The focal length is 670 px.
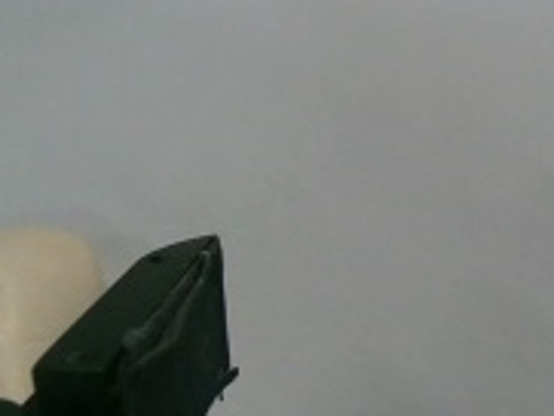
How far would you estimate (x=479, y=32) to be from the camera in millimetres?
210

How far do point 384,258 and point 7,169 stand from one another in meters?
0.11

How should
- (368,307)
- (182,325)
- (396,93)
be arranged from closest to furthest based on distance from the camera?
1. (182,325)
2. (368,307)
3. (396,93)

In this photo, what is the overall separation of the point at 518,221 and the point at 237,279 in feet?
0.26

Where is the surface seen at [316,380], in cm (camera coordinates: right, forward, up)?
(1.0, 16.7, -4.4)

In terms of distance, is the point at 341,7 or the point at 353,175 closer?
the point at 353,175

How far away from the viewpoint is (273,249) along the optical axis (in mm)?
184

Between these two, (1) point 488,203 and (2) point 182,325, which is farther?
(1) point 488,203

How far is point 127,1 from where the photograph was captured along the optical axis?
23.0 cm

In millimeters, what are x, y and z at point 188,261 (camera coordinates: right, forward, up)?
(-11, 92, -7)

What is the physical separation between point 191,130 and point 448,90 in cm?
7.8

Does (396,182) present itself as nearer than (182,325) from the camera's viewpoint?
No

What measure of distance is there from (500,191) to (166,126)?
3.92 inches

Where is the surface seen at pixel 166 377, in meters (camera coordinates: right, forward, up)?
(-0.012, 0.078, -0.019)

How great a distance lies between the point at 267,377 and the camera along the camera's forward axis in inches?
6.64

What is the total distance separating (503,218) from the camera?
0.591 ft

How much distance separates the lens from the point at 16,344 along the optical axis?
0.483 ft

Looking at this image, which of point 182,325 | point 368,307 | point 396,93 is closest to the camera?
point 182,325

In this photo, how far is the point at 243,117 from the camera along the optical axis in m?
0.20

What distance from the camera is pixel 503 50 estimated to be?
0.675ft

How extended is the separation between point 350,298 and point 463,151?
0.184 ft

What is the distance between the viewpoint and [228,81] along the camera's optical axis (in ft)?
0.69
